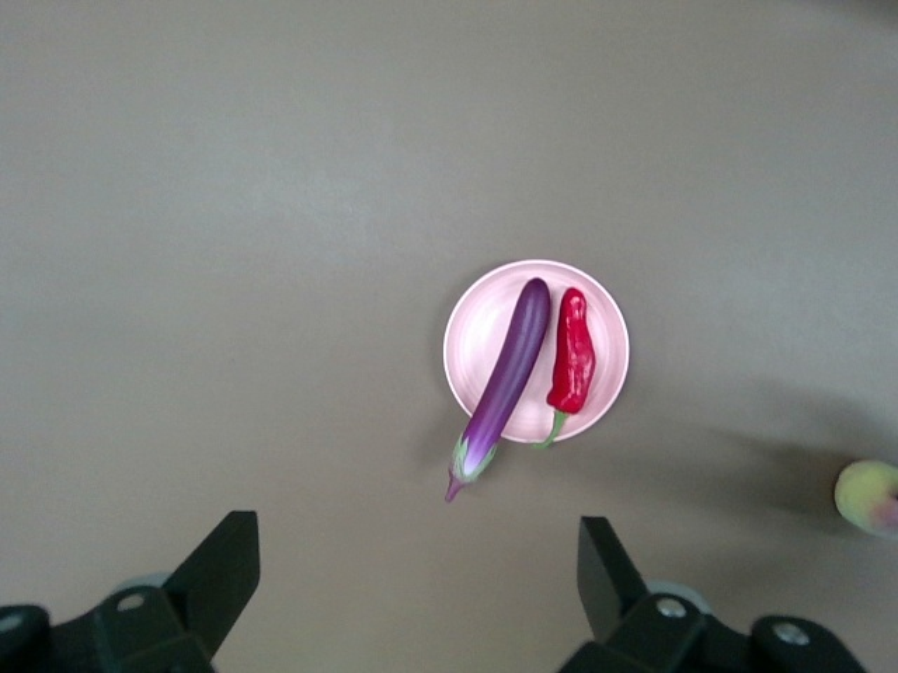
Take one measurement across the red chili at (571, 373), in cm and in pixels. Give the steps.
Real size ≈ 13.9 cm
Opposite edges: (563, 423), (584, 296)
Apparent size = √((584 - 563)² + (423 - 296)²) = 129 px
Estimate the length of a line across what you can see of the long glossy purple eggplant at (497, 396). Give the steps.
Real size ≈ 22.9 cm
Opposite edges: (458, 491), (545, 285)
Apparent size = √((545 - 458)² + (491 - 285)²) = 224 px
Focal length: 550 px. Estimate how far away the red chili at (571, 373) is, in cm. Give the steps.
Distance from the camera = focal length × real size / apparent size = 550 × 13.9 / 129 = 59.3 cm
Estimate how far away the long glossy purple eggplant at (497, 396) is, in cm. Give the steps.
Distance from the camera = focal length × real size / apparent size = 550 × 22.9 / 224 = 56.2 cm
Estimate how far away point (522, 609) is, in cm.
64.0
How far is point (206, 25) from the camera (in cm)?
59.9
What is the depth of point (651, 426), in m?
0.608
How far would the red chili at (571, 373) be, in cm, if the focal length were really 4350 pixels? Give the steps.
Distance from the camera = focal length × real size / apparent size = 4350 × 13.9 / 129 = 468.7 cm
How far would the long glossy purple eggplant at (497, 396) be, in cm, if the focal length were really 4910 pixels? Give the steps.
Distance from the camera = focal length × real size / apparent size = 4910 × 22.9 / 224 = 502.0 cm
